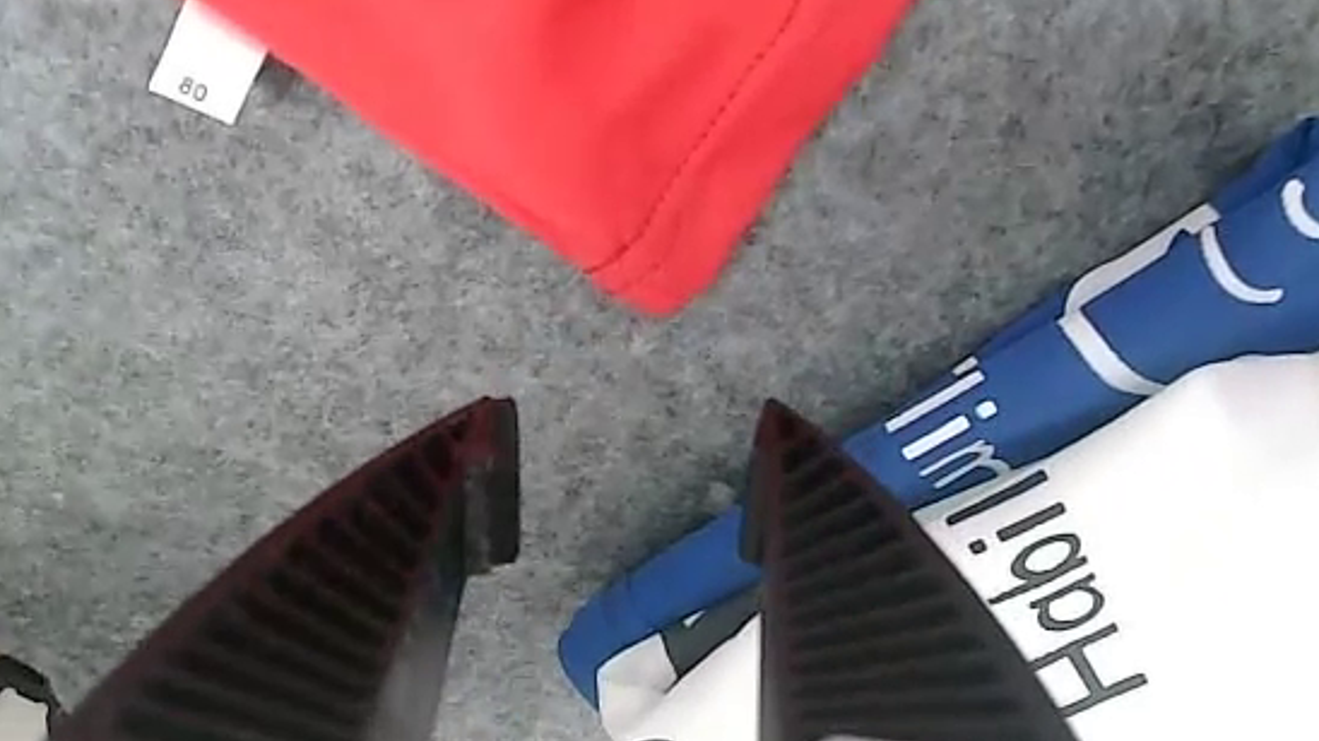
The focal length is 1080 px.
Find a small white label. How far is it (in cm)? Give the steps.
Position in the image: (203, 63)
Opposite edges: (186, 108), (228, 24)
Size in pixels = sqrt((228 - 186)**2 + (108 - 24)**2) = 94 px
Real size ~ 1.6 cm
Distance from the camera = focal length * real size / size in pixels = 1080 * 1.6 / 94 = 18.4 cm
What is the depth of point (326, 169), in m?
0.19
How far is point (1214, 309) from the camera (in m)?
0.18
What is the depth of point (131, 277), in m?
0.20
